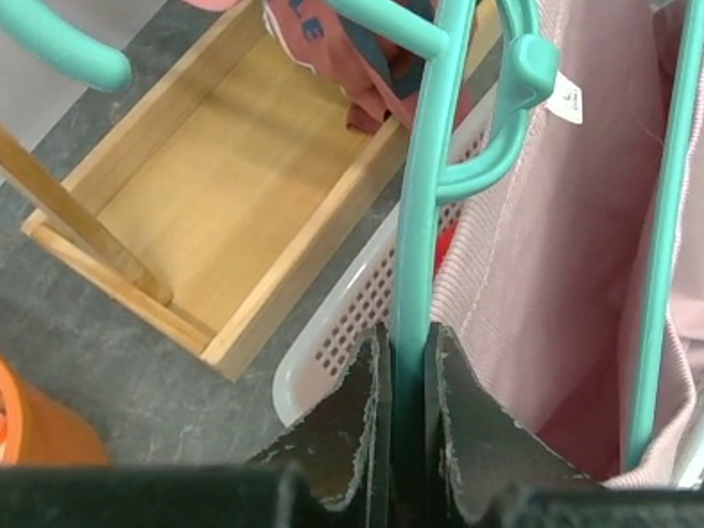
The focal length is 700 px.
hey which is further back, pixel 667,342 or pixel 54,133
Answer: pixel 54,133
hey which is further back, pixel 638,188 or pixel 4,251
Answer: pixel 4,251
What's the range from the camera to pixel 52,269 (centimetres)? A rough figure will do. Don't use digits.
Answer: sixty-nine centimetres
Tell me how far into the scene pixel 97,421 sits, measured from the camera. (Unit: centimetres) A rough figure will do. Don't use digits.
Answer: sixty-one centimetres
